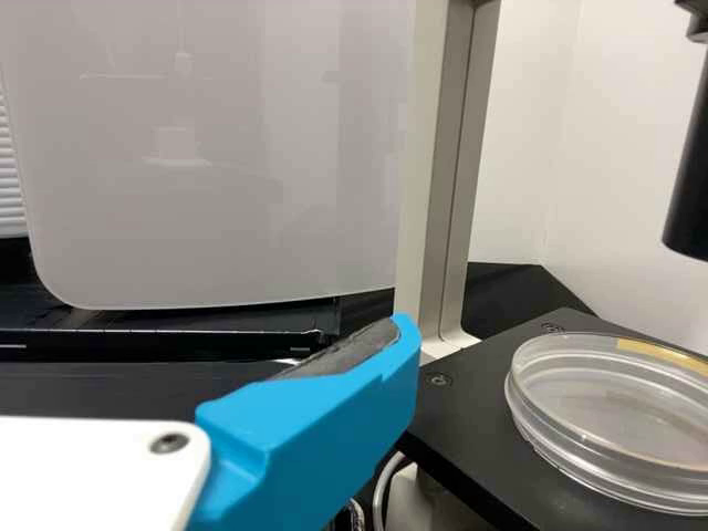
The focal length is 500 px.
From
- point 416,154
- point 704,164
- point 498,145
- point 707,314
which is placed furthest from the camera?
point 498,145

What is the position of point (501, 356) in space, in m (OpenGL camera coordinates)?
(0.069, -0.043, -0.235)

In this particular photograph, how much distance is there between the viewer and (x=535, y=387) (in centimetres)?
20.5

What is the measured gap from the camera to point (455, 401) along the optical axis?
20.0 centimetres

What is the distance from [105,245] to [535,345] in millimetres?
264

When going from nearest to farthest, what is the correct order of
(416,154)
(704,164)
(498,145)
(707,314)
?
(704,164) → (416,154) → (707,314) → (498,145)

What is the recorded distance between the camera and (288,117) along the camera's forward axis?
12.59 inches

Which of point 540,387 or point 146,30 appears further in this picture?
point 146,30

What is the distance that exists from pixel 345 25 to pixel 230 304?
0.646 feet

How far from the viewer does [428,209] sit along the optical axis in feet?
0.851

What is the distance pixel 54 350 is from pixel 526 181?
64.5cm

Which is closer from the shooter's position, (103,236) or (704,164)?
(704,164)

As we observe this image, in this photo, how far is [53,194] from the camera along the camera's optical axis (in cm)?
30.6

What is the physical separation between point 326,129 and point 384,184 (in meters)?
0.053

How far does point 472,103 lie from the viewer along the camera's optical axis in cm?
25.5

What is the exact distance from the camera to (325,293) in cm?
35.9

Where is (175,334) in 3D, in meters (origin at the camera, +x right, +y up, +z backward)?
(-0.112, -0.044, -0.314)

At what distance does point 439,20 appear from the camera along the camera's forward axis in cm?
23.2

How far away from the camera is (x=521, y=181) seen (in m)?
0.749

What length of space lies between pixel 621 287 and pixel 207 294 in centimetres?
50.4

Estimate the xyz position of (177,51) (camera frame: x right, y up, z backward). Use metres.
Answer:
(-0.105, 0.126, -0.298)

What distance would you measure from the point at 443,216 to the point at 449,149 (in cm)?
3.5

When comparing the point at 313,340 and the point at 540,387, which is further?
the point at 313,340
